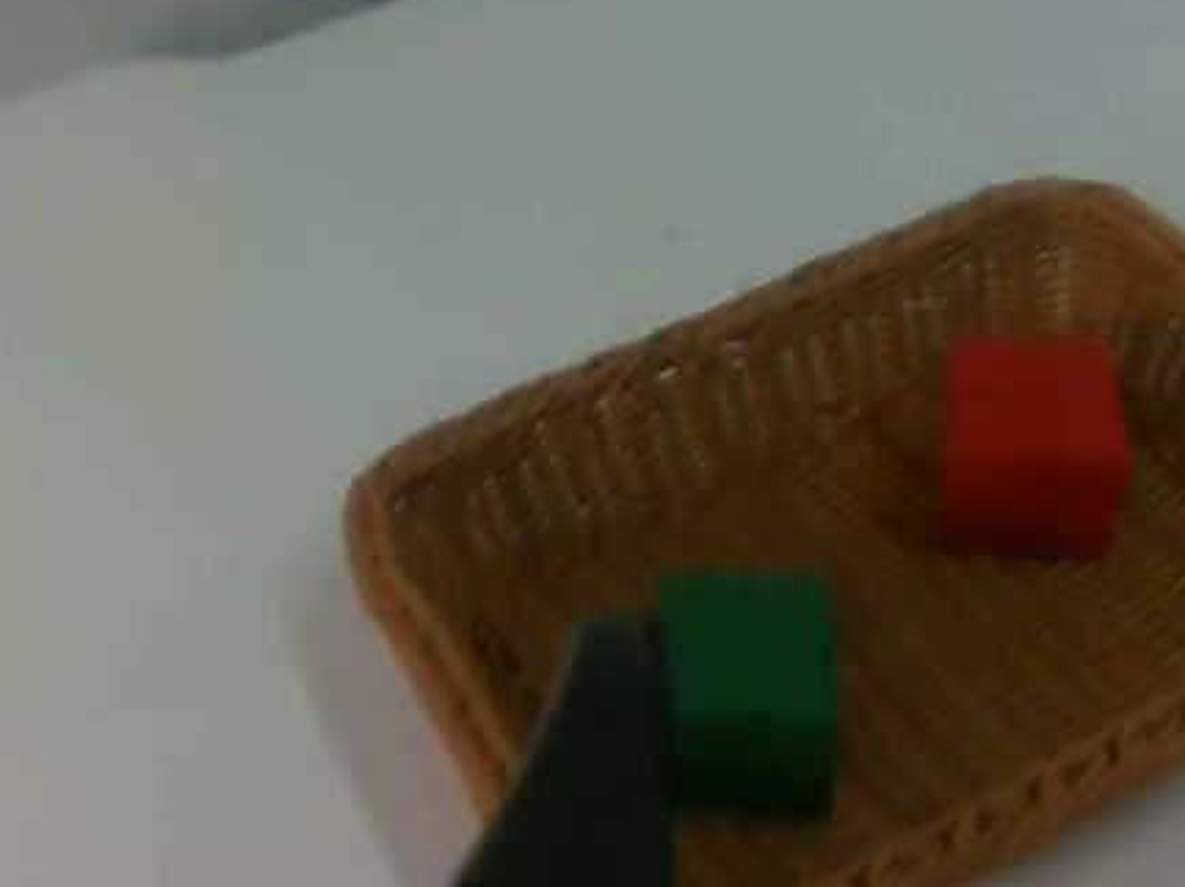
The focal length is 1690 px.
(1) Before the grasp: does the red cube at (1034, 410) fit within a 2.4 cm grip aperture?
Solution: no
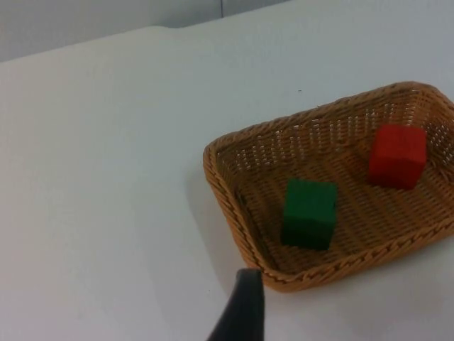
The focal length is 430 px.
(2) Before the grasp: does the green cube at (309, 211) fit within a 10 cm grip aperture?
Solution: yes
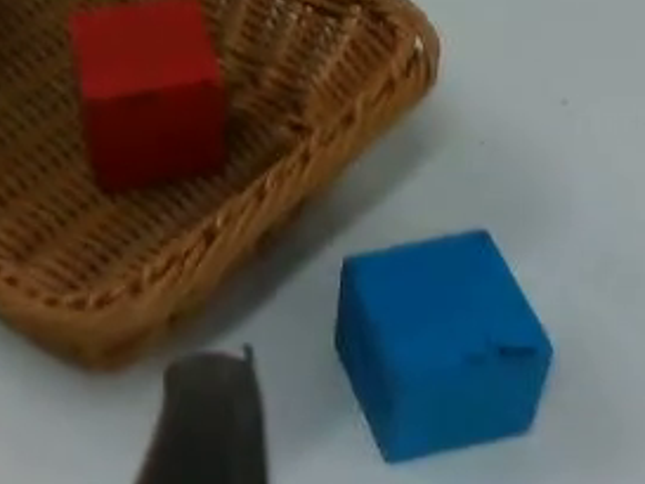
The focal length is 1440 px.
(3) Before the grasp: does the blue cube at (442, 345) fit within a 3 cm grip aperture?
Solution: no
